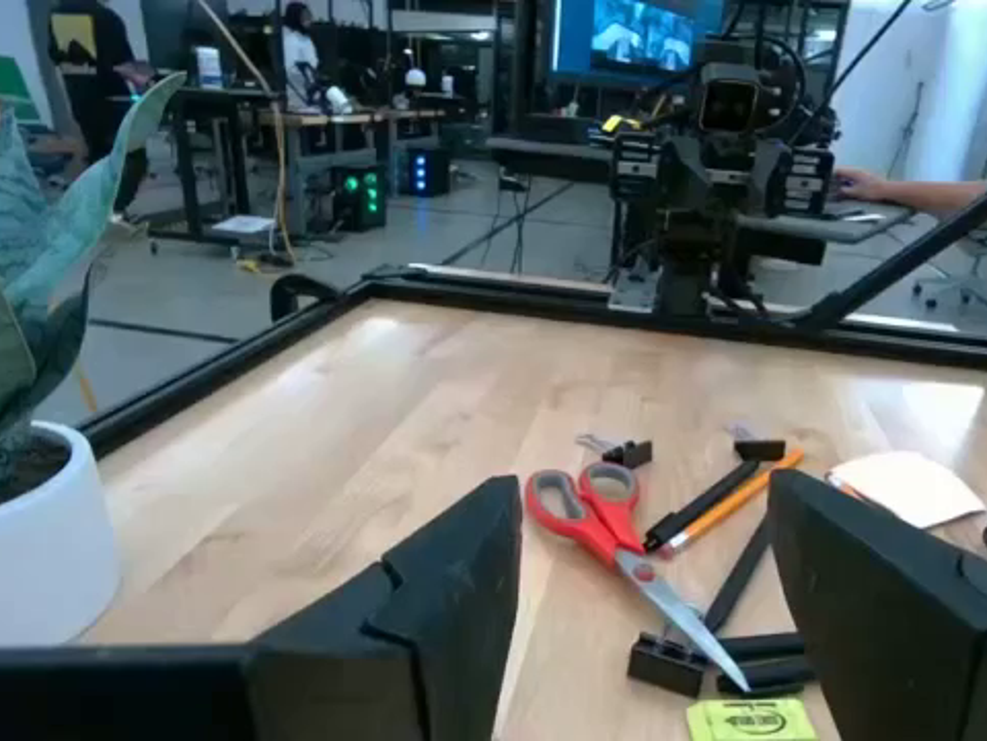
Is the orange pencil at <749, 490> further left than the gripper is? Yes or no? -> No
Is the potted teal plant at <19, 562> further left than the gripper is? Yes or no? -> Yes
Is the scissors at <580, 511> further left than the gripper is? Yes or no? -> Yes
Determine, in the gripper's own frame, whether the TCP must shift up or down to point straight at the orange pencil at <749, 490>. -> Down
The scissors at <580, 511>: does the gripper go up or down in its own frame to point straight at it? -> Down
